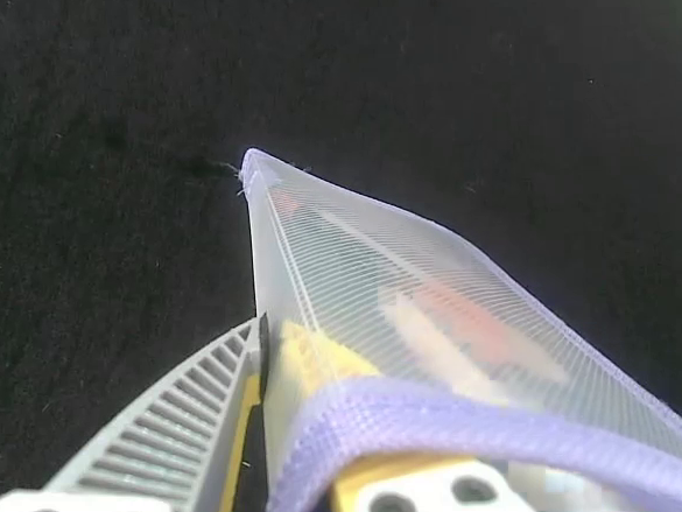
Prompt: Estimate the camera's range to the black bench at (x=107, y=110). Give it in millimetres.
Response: 263

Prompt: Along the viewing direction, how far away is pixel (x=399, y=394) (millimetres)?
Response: 100

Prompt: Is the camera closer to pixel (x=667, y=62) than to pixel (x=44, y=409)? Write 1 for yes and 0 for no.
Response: 0

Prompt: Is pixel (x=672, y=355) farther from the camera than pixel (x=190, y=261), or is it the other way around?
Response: pixel (x=672, y=355)

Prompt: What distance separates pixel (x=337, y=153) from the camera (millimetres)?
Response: 294

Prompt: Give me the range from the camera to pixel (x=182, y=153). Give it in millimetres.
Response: 270

